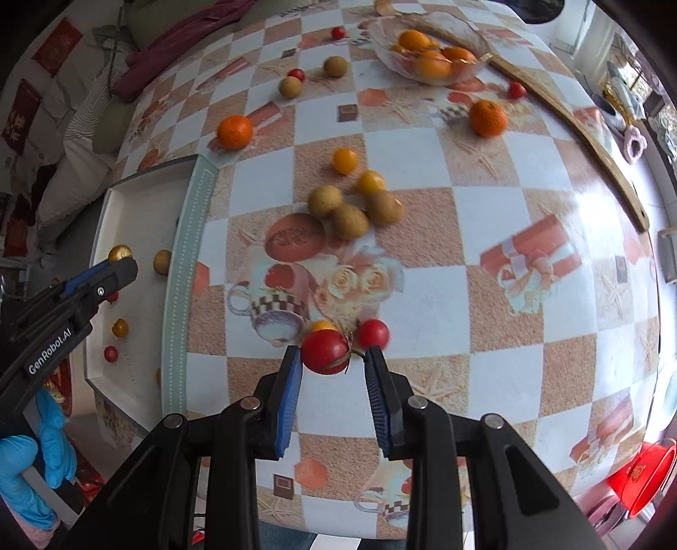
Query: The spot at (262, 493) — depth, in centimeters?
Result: 18.4
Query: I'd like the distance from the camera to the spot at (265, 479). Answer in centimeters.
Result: 18.6
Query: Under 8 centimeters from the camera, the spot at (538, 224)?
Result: no
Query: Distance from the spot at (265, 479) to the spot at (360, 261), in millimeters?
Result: 213
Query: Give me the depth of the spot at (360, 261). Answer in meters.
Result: 0.193
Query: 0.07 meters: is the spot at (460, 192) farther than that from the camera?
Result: yes
